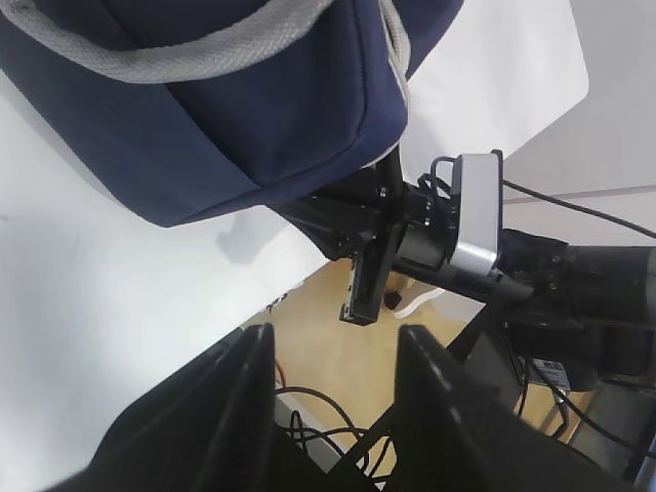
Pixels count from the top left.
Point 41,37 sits 18.6 centimetres from the camera.
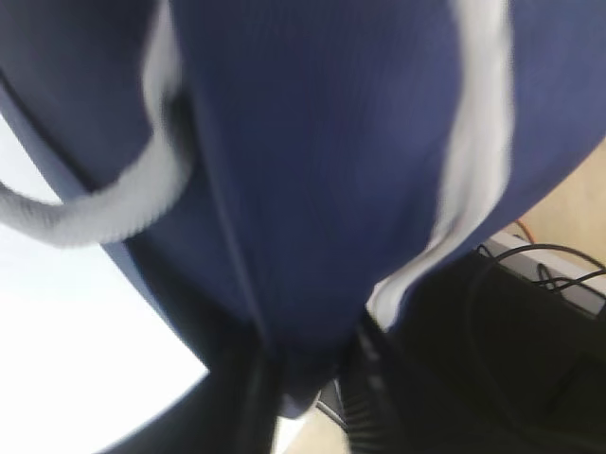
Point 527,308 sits 61.5 centimetres from the camera.
